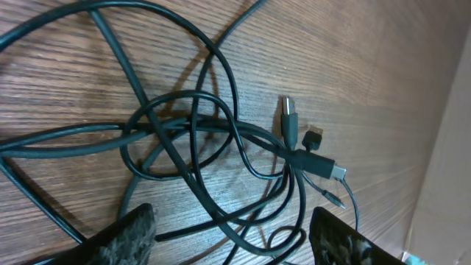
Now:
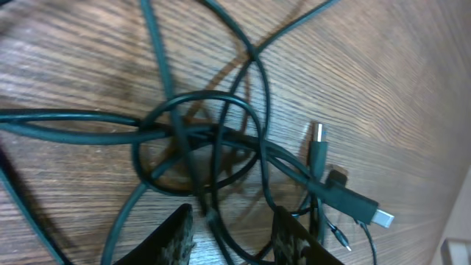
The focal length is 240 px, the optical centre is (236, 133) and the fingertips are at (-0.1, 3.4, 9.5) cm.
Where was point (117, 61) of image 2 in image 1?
[93, 76]
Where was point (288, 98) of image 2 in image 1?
[254, 80]
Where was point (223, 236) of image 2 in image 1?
[214, 208]
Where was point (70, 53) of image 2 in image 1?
[52, 77]
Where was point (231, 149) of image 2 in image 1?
[208, 133]
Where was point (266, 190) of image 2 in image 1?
[246, 162]
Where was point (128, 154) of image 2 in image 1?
[119, 152]
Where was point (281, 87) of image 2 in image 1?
[245, 71]
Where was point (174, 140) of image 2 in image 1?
[156, 135]
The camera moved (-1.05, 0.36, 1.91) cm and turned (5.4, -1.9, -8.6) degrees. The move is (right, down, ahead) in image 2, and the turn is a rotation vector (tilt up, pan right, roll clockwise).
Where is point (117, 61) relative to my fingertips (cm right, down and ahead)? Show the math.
In image 1: (93, 76)
Lens distortion: small
Corrected for the turn = (93, 76) rotated by (-5.4, 1.9, 8.6) degrees = (114, 81)
Disparity in y = 81 − 61 = 20 px
Pixels from centre = 81 − 133 = -52 px
Depth = (focal length × move down − pixels from centre × move ahead) ÷ disparity = (240 × 0.36 − (-52) × 1.91) ÷ 20 = (86.4 − (-99.32)) ÷ 20 = 185.72 ÷ 20 = 9.3 cm
Right of the camera = (x − centre x) × depth ÷ focal length = (117 − 236) × 9.3 ÷ 240 = -4.6 cm
Down from the camera = (y − centre y) × depth ÷ focal length = (61 − 133) × 9.3 ÷ 240 = -2.8 cm
Offset = (right, down, depth) − fingertips = (-4.6, -2.8, 9.3) − (-0.1, 3.4, 9.5) = (-4.5, -6.2, -0.2) cm
If I closed now, would that point be between the fingertips? no
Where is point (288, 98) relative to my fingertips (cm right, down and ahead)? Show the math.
In image 1: (254, 80)
Lens distortion: small
Corrected for the turn = (254, 80) rotated by (-5.4, 1.9, 8.6) degrees = (268, 107)
Disparity in x = 268 − 288 = -20 px
Pixels from centre = 268 − 236 = 32 px
Depth = (focal length × move right − pixels from centre × move ahead) ÷ disparity = (240 × (-1.05) − 32 × 1.91) ÷ (-20) = (-252 − 61.12) ÷ (-20) = -313.12 ÷ (-20) = 15.7 cm
Right of the camera = (x − centre x) × depth ÷ focal length = (288 − 236) × 15.7 ÷ 240 = 3.4 cm
Down from the camera = (y − centre y) × depth ÷ focal length = (98 − 133) × 15.7 ÷ 240 = -2.3 cm
Offset = (right, down, depth) − fingertips = (3.4, -2.3, 15.7) − (-0.1, 3.4, 9.5) = (3.5, -5.7, 6.2) cm
If I closed now, would that point be between the fingertips? no
